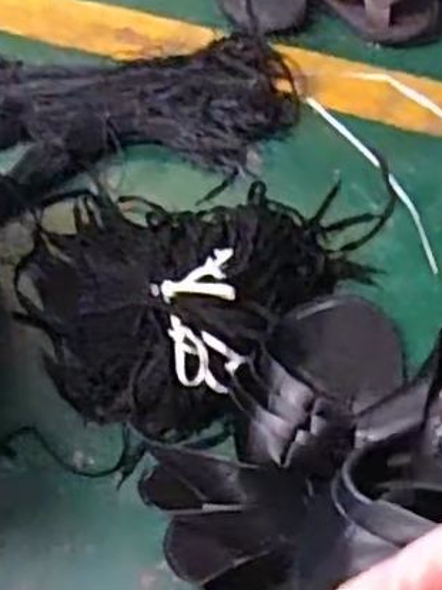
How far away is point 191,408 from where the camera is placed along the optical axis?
1040mm

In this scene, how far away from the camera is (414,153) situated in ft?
4.261

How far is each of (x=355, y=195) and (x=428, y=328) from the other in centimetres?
23.6

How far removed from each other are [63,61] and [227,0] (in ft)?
0.964

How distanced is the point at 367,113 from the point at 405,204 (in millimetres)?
180

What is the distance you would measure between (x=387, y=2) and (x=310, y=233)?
0.430m

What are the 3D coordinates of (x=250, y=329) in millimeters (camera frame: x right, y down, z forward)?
(34, 41, 1006)

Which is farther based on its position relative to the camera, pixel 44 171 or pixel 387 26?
pixel 387 26

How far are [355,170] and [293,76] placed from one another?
0.182 meters

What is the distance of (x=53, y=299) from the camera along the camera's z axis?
116.7 cm

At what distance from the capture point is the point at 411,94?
4.355ft

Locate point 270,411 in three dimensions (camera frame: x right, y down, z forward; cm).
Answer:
(5.5, 13.0, 96.9)

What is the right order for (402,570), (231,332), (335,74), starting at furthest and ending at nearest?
(335,74) > (231,332) > (402,570)

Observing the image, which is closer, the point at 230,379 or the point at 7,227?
the point at 230,379

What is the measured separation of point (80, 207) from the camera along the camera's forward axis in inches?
49.53

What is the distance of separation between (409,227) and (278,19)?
0.428 metres

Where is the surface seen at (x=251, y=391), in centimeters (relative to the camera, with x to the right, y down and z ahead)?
(3.5, 11.0, 98.4)

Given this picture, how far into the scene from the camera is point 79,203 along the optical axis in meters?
1.262

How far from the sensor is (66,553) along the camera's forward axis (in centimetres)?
100.2

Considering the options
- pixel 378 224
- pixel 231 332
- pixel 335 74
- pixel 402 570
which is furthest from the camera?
pixel 335 74

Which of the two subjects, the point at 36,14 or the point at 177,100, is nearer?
the point at 177,100

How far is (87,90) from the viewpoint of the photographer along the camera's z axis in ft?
4.354

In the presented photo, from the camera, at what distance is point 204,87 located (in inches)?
51.86
